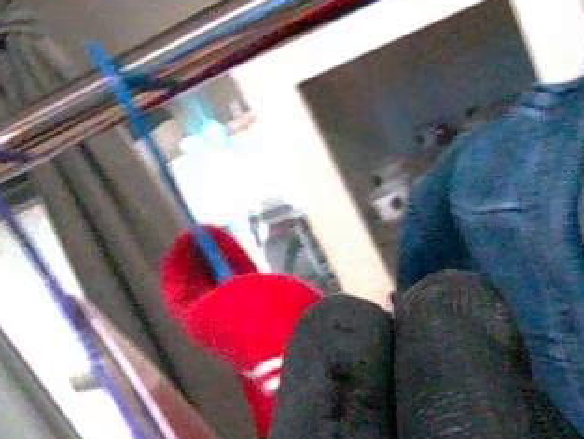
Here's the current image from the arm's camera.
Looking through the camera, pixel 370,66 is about 82.8 cm away.
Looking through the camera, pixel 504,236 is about 24.6 cm away.
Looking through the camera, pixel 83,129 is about 29.0 cm away.
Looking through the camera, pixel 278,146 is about 88.1 cm away.
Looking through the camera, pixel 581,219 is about 20.7 cm away.
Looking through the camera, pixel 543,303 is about 23.2 cm away.
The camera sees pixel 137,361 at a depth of 31.4 cm.
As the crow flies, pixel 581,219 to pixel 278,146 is 68.6 cm.
